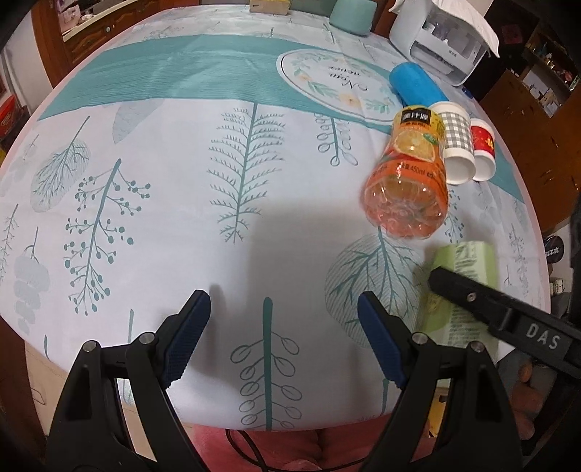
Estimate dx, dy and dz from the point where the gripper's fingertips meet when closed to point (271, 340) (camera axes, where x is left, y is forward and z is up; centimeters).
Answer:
(0.9, 0.7, -4.0)

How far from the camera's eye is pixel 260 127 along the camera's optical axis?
0.206 m

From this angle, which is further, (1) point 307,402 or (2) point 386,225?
(2) point 386,225

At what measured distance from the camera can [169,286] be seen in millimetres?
138

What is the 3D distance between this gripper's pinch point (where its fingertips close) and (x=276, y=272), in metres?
0.027

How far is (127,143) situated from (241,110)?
5.00 inches

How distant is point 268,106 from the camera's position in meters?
0.223

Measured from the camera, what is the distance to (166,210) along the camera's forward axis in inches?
6.20

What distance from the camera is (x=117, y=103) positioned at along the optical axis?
0.194 metres

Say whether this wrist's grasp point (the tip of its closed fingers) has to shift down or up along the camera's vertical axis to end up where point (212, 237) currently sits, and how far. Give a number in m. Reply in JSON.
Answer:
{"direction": "up", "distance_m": 0.028}

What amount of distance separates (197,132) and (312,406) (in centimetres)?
25.5

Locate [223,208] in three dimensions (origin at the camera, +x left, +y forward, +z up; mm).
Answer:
(47, 167, 15)

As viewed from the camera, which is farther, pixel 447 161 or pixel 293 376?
pixel 447 161

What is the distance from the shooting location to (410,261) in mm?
180

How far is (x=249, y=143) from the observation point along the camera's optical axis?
0.641 ft

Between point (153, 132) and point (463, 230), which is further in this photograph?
point (463, 230)

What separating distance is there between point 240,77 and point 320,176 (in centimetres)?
18.2

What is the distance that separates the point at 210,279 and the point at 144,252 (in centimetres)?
5.6

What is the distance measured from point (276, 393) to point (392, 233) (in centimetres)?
16.1

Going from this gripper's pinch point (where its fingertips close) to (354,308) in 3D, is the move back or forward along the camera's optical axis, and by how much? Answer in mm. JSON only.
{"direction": "forward", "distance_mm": 25}

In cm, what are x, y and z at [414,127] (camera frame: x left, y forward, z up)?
(-12.2, 16.9, 9.5)

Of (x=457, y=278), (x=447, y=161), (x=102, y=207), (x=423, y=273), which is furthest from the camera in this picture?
(x=447, y=161)

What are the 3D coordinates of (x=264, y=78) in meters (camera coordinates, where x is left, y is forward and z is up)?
(0.027, 0.247, 0.199)

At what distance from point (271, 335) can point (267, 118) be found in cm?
20.2

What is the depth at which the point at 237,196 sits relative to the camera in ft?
0.566

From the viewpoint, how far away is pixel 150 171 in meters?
0.167

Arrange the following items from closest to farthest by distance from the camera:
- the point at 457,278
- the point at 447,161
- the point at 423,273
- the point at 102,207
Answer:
the point at 457,278
the point at 102,207
the point at 423,273
the point at 447,161
